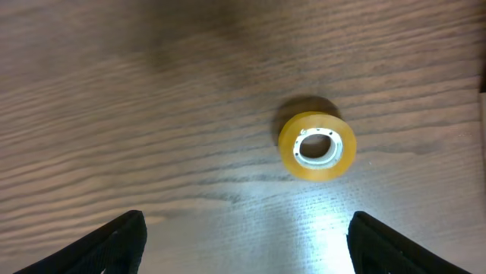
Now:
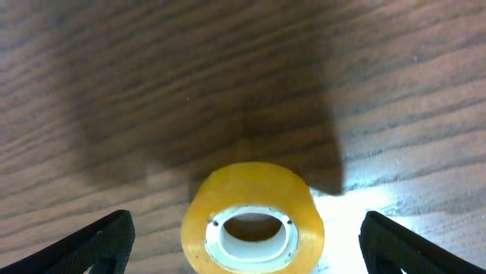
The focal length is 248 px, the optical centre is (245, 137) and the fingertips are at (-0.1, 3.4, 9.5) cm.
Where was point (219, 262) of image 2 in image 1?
[299, 163]
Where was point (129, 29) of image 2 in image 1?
[268, 32]
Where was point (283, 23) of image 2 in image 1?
[347, 41]
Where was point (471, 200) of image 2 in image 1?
[427, 147]
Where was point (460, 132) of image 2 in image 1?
[424, 109]
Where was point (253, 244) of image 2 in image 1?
[314, 158]
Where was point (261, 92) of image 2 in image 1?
[330, 73]
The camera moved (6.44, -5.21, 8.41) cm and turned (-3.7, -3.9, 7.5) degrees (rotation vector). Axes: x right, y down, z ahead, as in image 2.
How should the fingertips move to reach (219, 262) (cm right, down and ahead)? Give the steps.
Same point in image 1: (299, 163)
Lens distortion: small
Without the rotation = (299, 163) rotated by (3.7, 3.9, -7.5) degrees = (319, 139)
Disparity in y = 139 - 262 = -123 px
Pixels from centre = 139 - 137 = 2 px
Depth = (focal length · move down - pixels from centre · move ahead) / disparity = (248 · (-5.21) - 2 · 8.41) / (-123) = (-1292.08 - 16.82) / (-123) = -1308.9 / (-123) = 10.6 cm
Right of the camera = (x - centre x) · depth / focal length = (219 - 245) · 10.6 / 248 = -1.1 cm
Down from the camera = (y - centre y) · depth / focal length = (262 - 137) · 10.6 / 248 = 5.3 cm
From the fingertips = (right, down, depth) - fingertips = (-1.1, 5.3, 10.6) - (-0.1, 3.4, 9.5) = (-1.0, 1.9, 1.1) cm
If I closed now, would that point be between the fingertips? no
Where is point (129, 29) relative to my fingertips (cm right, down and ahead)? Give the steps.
Same point in image 1: (268, 32)
Lens distortion: small
Without the rotation = (268, 32) rotated by (3.7, 3.9, -7.5) degrees = (271, 8)
Disparity in x = 271 - 129 = 142 px
Pixels from centre = 271 - 245 = 26 px
Depth = (focal length · move right - pixels from centre · move ahead) / disparity = (248 · 6.44 - 26 · 8.41) / 142 = (1597.12 - 218.66) / 142 = 1378.46 / 142 = 9.7 cm
Right of the camera = (x - centre x) · depth / focal length = (129 - 245) · 9.7 / 248 = -4.5 cm
Down from the camera = (y - centre y) · depth / focal length = (29 - 137) · 9.7 / 248 = -4.2 cm
From the fingertips = (right, down, depth) - fingertips = (-4.5, -4.2, 9.7) - (-0.1, 3.4, 9.5) = (-4.4, -7.6, 0.2) cm
If I closed now, would that point be between the fingertips? no
